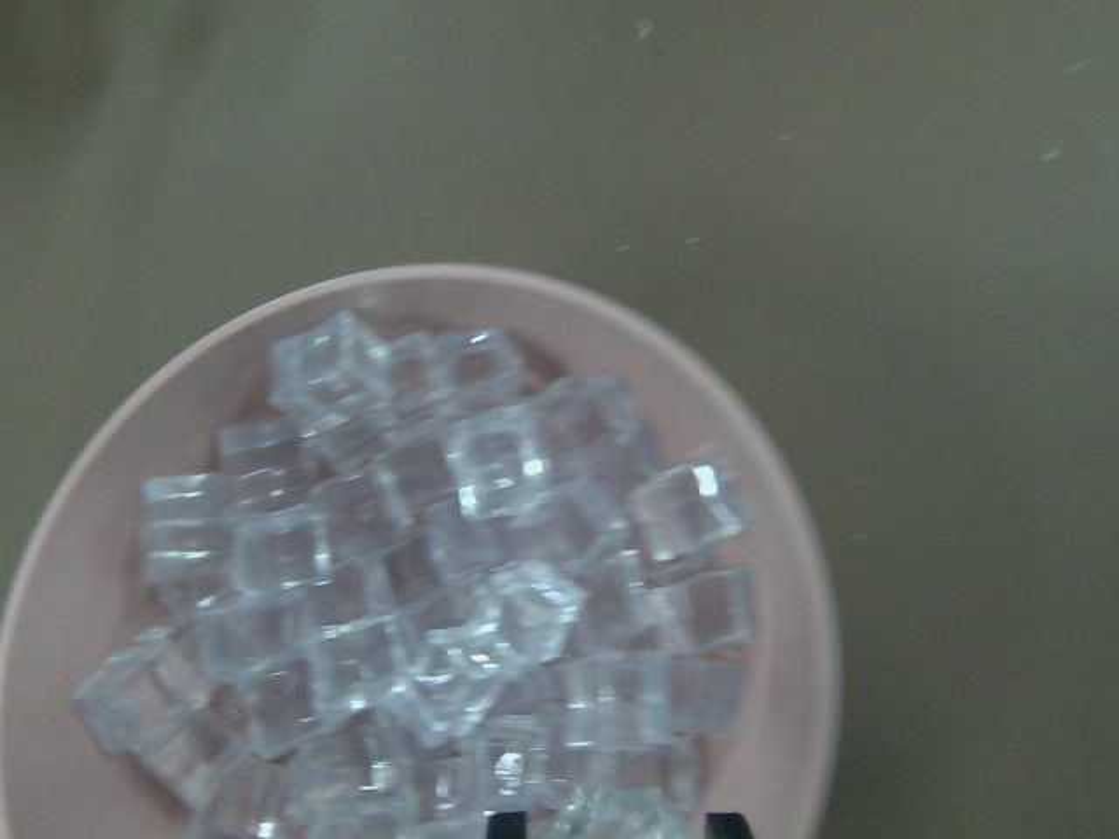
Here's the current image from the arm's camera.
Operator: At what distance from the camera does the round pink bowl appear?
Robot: 20.8 centimeters.
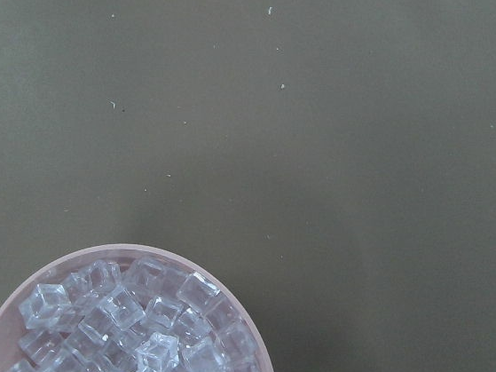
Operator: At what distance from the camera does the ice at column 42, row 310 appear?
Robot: 28.0 centimeters.
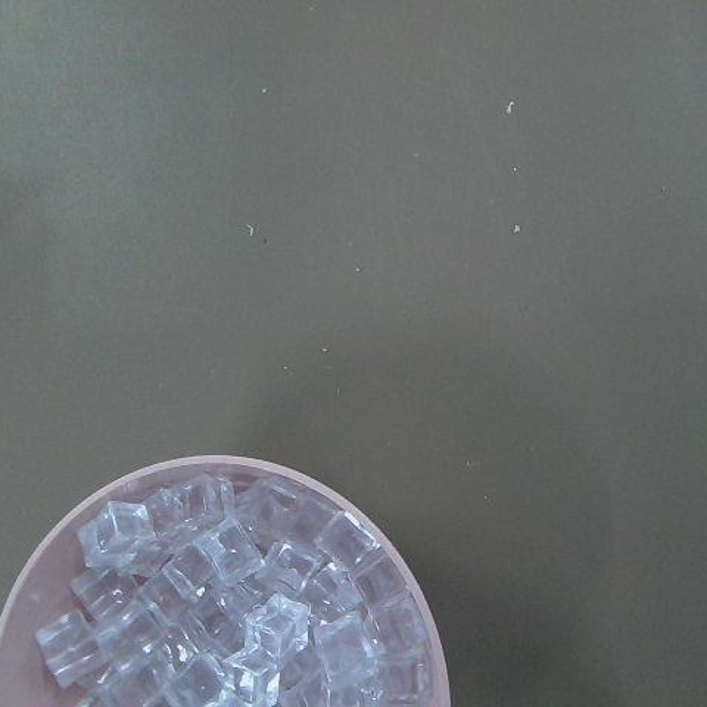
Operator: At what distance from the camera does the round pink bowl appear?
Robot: 30.2 centimeters.
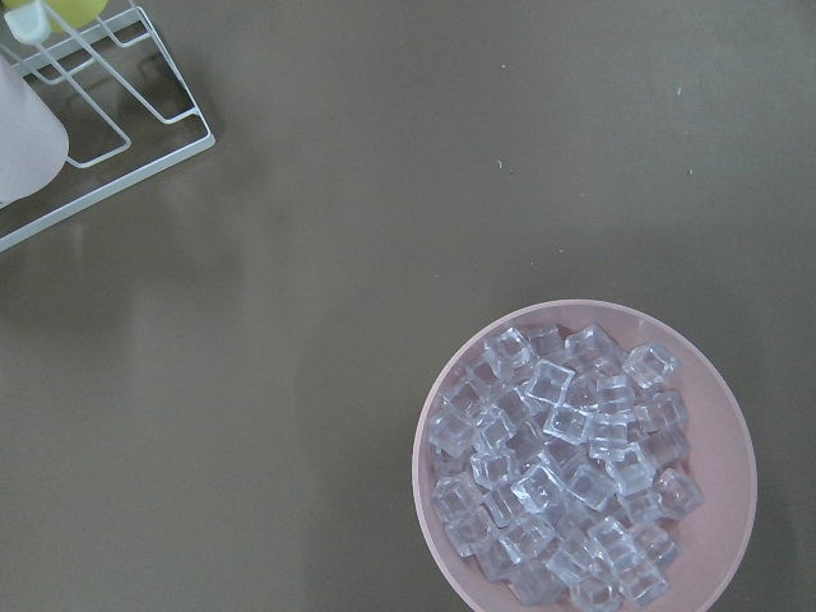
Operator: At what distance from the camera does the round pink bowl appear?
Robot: 35.5 centimeters.
